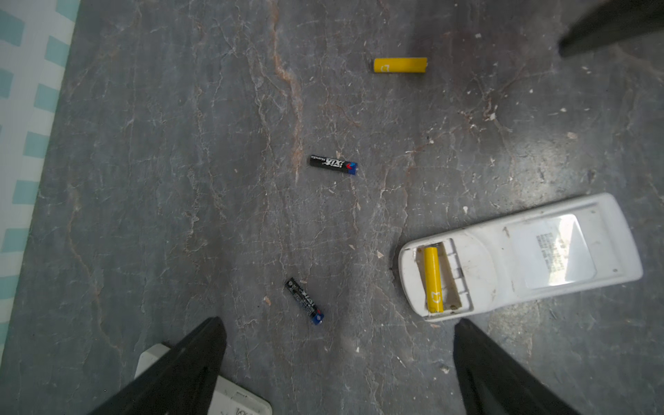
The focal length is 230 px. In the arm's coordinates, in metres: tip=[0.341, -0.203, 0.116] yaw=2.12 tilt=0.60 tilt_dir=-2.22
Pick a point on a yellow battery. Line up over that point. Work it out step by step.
Yellow battery: at (413, 65)
Where the gripper would land: (363, 275)
Error right in the picture ≈ 0.044 m
Error up in the picture ≈ 0.163 m
Picture right, in the arm's axes = (cos(yaw), sin(yaw)) = (cos(2.12), sin(2.12)) = (-0.522, 0.853)
Picture up, in the arm's axes = (-sin(yaw), cos(yaw)) = (-0.853, -0.522)
Move = error right * picture right + error up * picture up = 0.044 * (-0.522, 0.853) + 0.163 * (-0.853, -0.522) = (-0.162, -0.048) m
New position = tip + move = (0.341, -0.203) + (-0.162, -0.048) = (0.179, -0.251) m
Length of the move = sqrt((-0.162)^2 + (-0.048)^2) = 0.169 m
Lined up before the move (within 0.02 m)? 0.169 >= 0.02, so no
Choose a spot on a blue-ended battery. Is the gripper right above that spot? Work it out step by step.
Blue-ended battery: at (294, 287)
Where the gripper would land: (363, 275)
Error right in the picture ≈ -0.060 m
Error up in the picture ≈ -0.011 m
Picture right, in the arm's axes = (cos(yaw), sin(yaw)) = (cos(2.12), sin(2.12)) = (-0.522, 0.853)
Picture up, in the arm's axes = (-sin(yaw), cos(yaw)) = (-0.853, -0.522)
Move = error right * picture right + error up * picture up = -0.060 * (-0.522, 0.853) + (-0.011) * (-0.853, -0.522) = (0.041, -0.045) m
New position = tip + move = (0.341, -0.203) + (0.041, -0.045) = (0.382, -0.248) m
Length of the move = sqrt(0.041^2 + (-0.045)^2) = 0.061 m
Lined up (within 0.02 m)? 0.061 >= 0.02, so no
